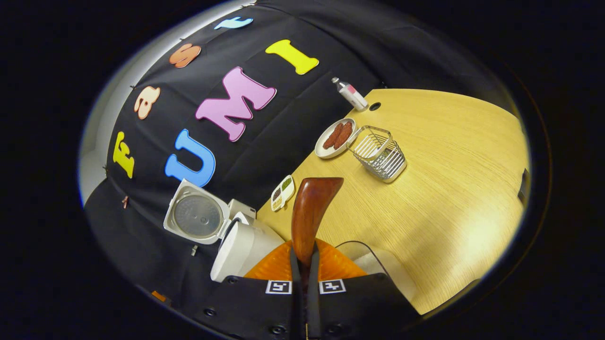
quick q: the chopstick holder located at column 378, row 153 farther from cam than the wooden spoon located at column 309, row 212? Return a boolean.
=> true
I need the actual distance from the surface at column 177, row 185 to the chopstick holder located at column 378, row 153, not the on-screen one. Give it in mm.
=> 1005 millimetres or so.
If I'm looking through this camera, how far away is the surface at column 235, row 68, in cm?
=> Roughly 51.7 centimetres from the viewpoint.
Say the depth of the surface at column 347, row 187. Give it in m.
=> That's 0.383 metres.
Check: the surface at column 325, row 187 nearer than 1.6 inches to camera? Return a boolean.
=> false
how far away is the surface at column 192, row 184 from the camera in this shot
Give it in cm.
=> 41.9 centimetres.
